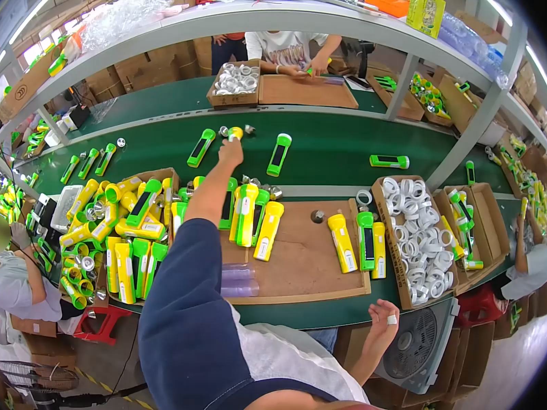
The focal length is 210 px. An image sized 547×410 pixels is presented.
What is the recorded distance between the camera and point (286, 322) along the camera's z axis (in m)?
0.46

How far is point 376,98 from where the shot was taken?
1.00 metres

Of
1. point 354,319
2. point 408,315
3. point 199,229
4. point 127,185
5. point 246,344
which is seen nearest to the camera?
point 246,344

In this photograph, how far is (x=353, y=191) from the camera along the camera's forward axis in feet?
2.22

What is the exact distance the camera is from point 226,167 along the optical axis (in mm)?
539

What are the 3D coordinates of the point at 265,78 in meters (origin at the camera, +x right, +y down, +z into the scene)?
(-0.036, -0.697, 1.019)

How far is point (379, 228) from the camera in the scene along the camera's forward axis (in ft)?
1.87

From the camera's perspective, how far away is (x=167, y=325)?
14.5cm

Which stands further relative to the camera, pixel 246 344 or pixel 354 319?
pixel 354 319

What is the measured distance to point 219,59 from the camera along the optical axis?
1.61 meters

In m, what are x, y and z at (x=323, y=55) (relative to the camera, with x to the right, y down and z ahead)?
(0.275, -0.783, 0.888)

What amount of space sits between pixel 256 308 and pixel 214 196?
0.30 meters

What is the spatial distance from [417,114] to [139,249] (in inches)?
53.61

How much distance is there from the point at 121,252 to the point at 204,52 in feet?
7.67

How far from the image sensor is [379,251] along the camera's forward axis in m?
0.54

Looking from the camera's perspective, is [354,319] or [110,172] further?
[110,172]

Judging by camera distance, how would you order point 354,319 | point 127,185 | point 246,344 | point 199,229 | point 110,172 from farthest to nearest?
point 110,172, point 127,185, point 354,319, point 199,229, point 246,344

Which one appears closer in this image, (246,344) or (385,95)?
(246,344)

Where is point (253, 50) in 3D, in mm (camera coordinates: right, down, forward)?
(-111, -968, 1062)

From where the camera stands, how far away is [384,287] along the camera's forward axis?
0.54 m

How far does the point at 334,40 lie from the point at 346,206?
37.23 inches

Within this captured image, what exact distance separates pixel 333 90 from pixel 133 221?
3.548ft

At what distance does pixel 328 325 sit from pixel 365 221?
1.001 ft
